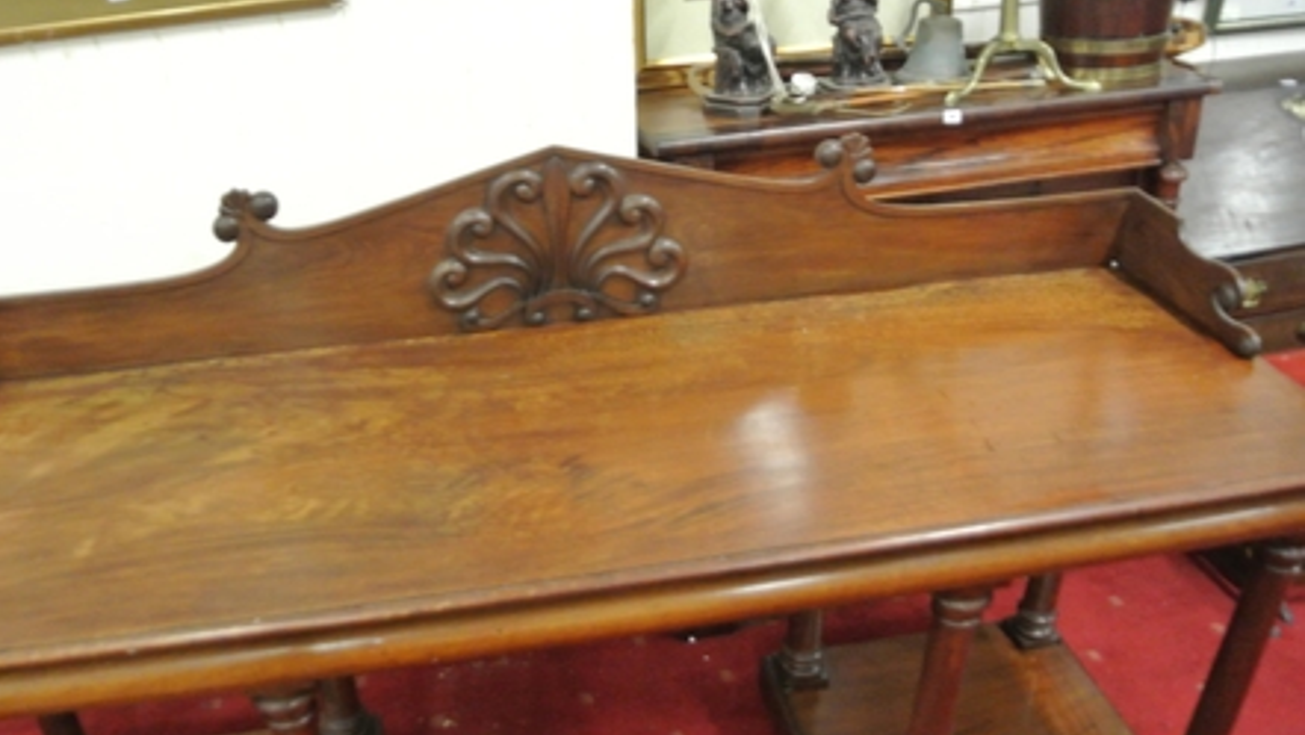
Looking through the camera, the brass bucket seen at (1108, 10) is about 3.08 meters away.
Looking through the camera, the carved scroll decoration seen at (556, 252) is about 2.49 meters away.
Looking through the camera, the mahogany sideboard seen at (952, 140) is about 3.08 meters away.
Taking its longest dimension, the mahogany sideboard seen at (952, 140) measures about 1.09 meters.
